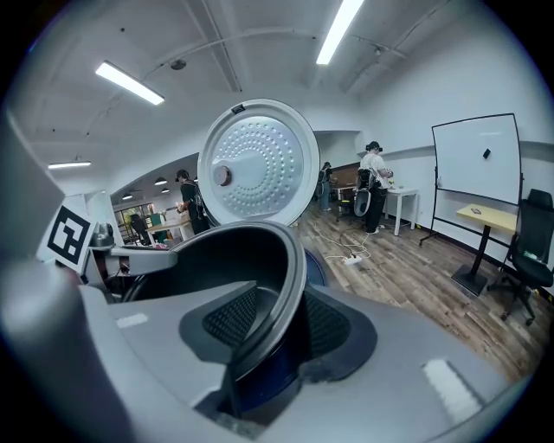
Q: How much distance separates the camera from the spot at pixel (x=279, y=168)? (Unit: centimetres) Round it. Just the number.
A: 23
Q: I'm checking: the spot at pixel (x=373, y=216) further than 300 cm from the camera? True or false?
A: False
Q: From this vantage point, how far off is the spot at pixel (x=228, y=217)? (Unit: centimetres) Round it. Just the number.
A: 28
